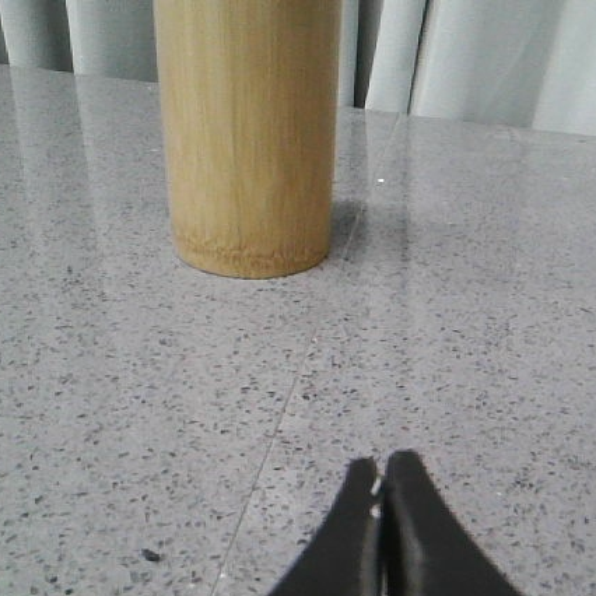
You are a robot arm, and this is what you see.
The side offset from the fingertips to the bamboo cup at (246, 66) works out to 6 cm left.
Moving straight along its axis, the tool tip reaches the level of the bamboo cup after 20 cm.
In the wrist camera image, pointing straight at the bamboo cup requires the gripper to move up.
